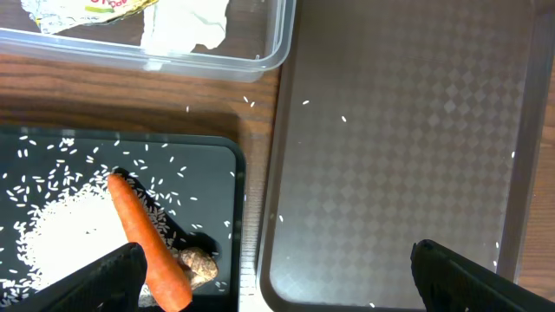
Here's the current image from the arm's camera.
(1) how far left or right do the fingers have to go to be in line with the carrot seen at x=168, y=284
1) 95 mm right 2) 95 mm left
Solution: 2) 95 mm left
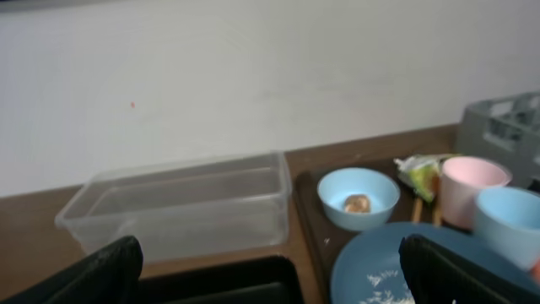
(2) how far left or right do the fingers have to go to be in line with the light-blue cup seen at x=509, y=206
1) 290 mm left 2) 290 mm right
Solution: 2) 290 mm right
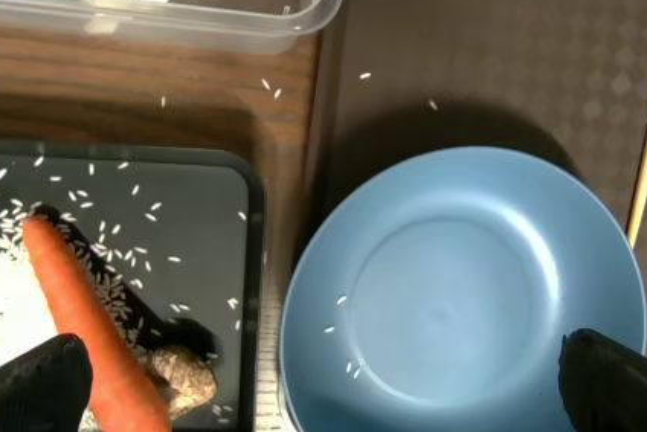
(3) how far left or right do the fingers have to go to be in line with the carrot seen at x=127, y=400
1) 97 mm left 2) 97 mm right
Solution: 1) 97 mm left
